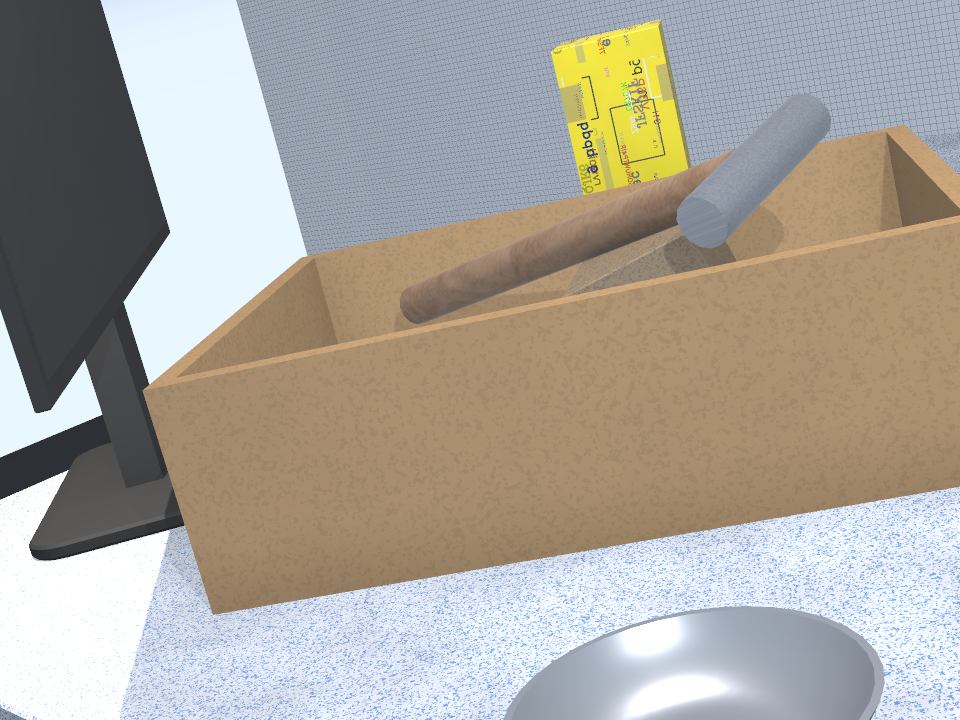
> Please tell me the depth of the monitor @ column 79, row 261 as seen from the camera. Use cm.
82.1 cm, roughly.
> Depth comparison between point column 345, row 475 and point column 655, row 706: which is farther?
Point column 345, row 475, I'd say.
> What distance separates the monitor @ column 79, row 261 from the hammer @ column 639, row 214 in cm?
I get 31.4 cm.
